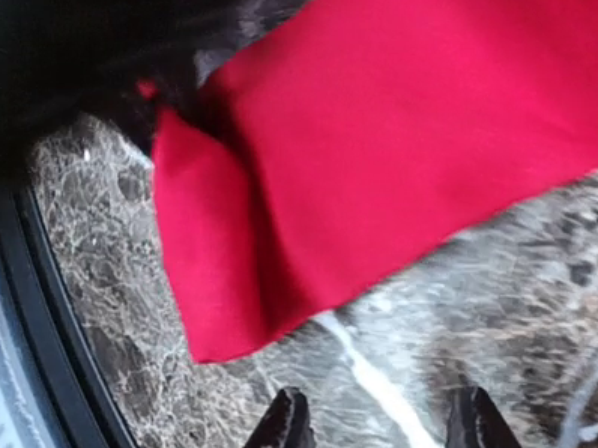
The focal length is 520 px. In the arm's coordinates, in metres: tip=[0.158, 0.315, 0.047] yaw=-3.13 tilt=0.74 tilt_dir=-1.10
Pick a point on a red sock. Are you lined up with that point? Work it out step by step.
Red sock: at (558, 18)
Spot straight below the gripper: (448, 369)
Error right in the image ≈ 0.028 m
Error up in the image ≈ 0.080 m
Image right, in the arm's axes = (cos(yaw), sin(yaw)) = (cos(-3.13), sin(-3.13)) = (-1.000, -0.012)
Image up, in the arm's axes = (-sin(yaw), cos(yaw)) = (0.012, -1.000)
Move = error right × image right + error up × image up = 0.028 × (-1.000, -0.012) + 0.080 × (0.012, -1.000) = (-0.027, -0.080) m
New position = tip + move = (0.158, 0.315) + (-0.027, -0.080) = (0.131, 0.235) m
Length of the move = √((-0.027)² + (-0.080)²) = 0.084 m
Lined up (within 0.02 m)? 0.084 ≥ 0.02, so no
